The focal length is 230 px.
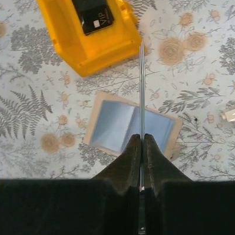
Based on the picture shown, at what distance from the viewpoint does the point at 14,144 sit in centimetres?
49.9

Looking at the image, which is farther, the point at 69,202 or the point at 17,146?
the point at 17,146

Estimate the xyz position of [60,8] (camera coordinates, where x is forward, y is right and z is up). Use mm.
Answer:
(395, -95, 184)

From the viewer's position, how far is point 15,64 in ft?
1.531

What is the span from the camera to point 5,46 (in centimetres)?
46.6

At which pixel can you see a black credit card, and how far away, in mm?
(96, 19), 394 mm

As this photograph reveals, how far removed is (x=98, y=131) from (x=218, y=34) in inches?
10.44

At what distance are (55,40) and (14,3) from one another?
172 mm

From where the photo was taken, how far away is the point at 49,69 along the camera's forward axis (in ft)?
1.466

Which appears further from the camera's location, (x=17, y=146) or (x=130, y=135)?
(x=17, y=146)

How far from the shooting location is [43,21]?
43.4cm

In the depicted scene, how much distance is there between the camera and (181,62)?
371mm

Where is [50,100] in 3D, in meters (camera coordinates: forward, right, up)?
(0.457, -0.125, 0.032)

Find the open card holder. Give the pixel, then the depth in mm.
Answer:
(130, 129), 410 mm

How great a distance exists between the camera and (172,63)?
0.376 m

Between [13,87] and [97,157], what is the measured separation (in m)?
0.215

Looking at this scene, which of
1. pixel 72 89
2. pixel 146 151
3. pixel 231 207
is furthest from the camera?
pixel 72 89

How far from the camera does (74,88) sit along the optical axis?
1.436 ft

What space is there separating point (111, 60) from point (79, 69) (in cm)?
5.4
